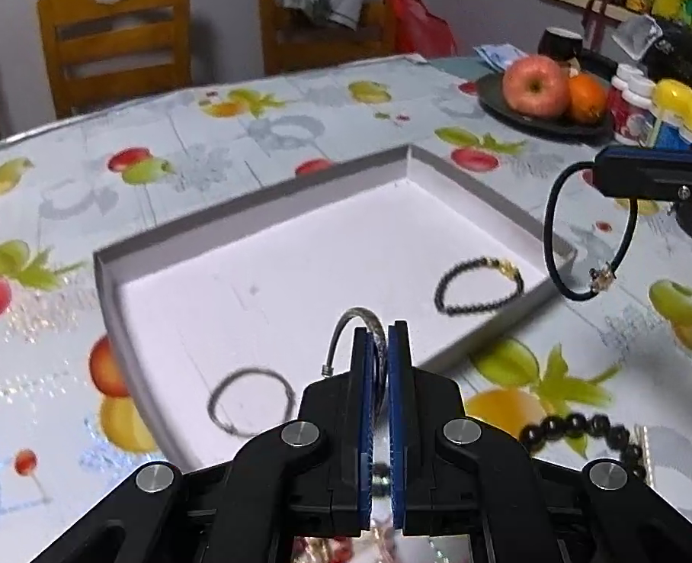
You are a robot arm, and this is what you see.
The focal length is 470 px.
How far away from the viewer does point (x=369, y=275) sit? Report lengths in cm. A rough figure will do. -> 34
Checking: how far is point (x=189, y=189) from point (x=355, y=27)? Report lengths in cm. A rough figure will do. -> 97
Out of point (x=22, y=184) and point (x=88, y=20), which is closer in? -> point (x=22, y=184)
